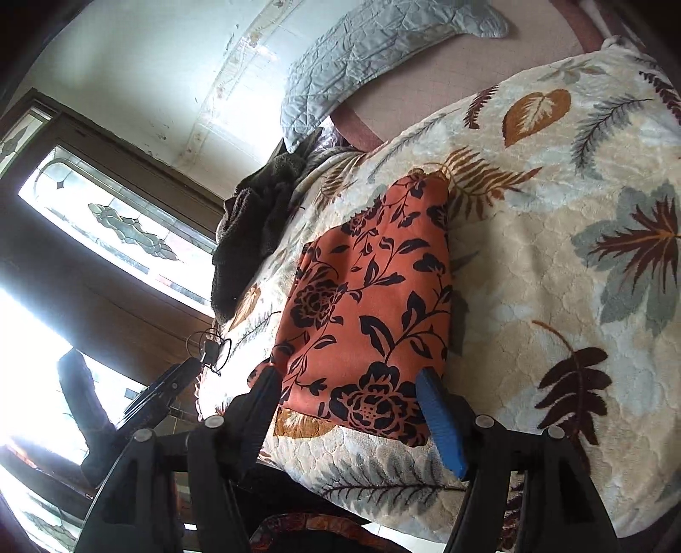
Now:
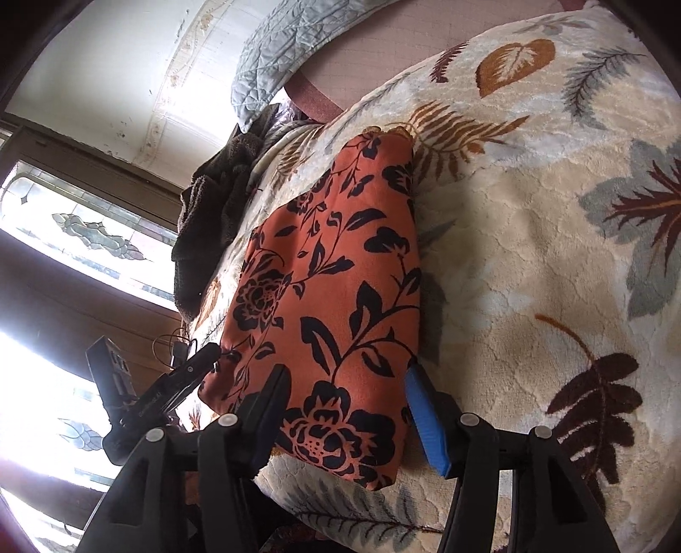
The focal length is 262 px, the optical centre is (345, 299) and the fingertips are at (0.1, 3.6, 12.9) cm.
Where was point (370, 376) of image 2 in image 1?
[415, 357]
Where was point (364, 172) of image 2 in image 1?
[412, 208]
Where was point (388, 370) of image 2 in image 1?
[429, 353]
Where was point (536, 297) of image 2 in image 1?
[533, 309]
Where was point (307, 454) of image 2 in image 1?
[360, 418]
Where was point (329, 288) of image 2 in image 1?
[385, 295]
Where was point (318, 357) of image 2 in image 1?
[375, 343]
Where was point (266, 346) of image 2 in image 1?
[326, 338]
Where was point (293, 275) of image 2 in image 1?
[348, 285]
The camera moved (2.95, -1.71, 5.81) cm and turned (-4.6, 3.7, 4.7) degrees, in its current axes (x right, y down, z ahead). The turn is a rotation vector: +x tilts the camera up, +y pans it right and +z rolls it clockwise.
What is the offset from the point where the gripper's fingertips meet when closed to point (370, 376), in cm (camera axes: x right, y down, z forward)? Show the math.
Match in image 1: (415, 357)
Lens distortion: small
With the camera's turn undone = (415, 357) rotated by (4.6, -3.7, -4.7) degrees = (400, 330)
Parallax in y = 330 - 376 = -46 px
Pixels from centre = 330 - 299 = 31 px
Depth = (focal length * move down - pixels from centre * move ahead) / parallax = (262 * (-1.71) - 31 * 5.81) / (-46) = (-448.02 - 180.11) / (-46) = -628.13 / (-46) = 13.7 cm
Right of the camera ~ 1.3 cm
Down from the camera ~ 4.2 cm
From the fingertips = (right, down, depth) - fingertips = (1.3, 4.2, 13.7) - (0.1, 3.6, 12.9) = (1.2, 0.6, 0.8) cm
Between the fingers? maybe
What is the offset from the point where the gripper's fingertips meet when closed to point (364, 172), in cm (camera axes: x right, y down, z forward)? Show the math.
Match in image 1: (412, 208)
Lens distortion: too large to triangulate
Estimated depth ~ 19.8 cm
Right of the camera ~ 1.6 cm
Down from the camera ~ -10.6 cm
From the fingertips = (right, down, depth) - fingertips = (1.6, -10.6, 19.8) - (0.1, 3.6, 12.9) = (1.5, -14.2, 6.9) cm
Between the fingers? no
